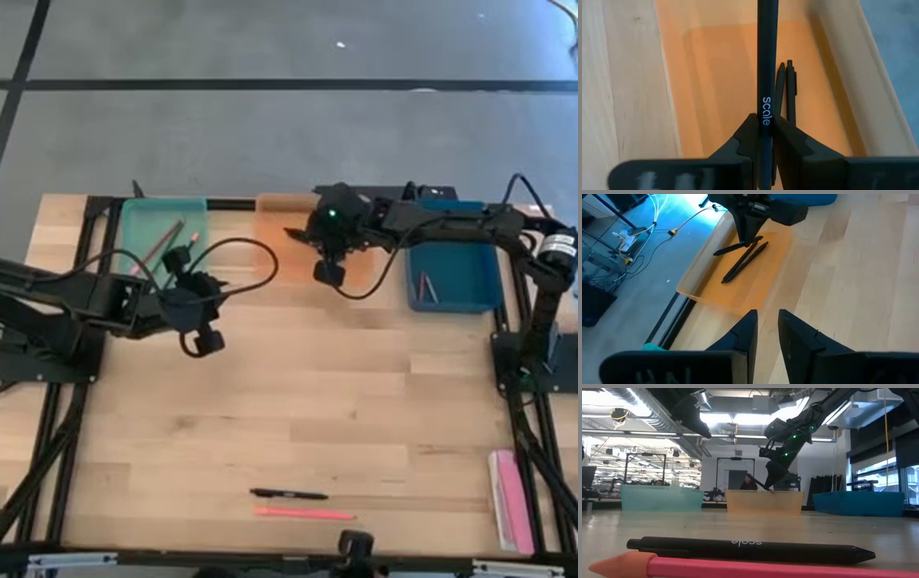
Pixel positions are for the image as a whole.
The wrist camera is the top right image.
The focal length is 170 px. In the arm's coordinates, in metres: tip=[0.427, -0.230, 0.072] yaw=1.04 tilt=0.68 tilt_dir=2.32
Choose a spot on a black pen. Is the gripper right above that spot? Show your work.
Black pen: at (767, 79)
Going straight down, the gripper lands at: (766, 123)
Gap right in the image ≈ -0.008 m
Gap up in the image ≈ 0.020 m
Image right, in the arm's axes = (cos(yaw), sin(yaw)) = (cos(1.04), sin(1.04)) = (0.506, 0.862)
Image up, in the arm's axes = (-sin(yaw), cos(yaw)) = (-0.862, 0.506)
Move = gap right × image right + gap up × image up = -0.008 × (0.506, 0.862) + 0.020 × (-0.862, 0.506) = (-0.021, 0.003) m
New position = tip + move = (0.427, -0.230) + (-0.021, 0.003) = (0.406, -0.227) m
Distance to move = √((-0.021)² + 0.003²) = 0.021 m
Lined up (within 0.02 m)? 0.021 ≥ 0.02, so no
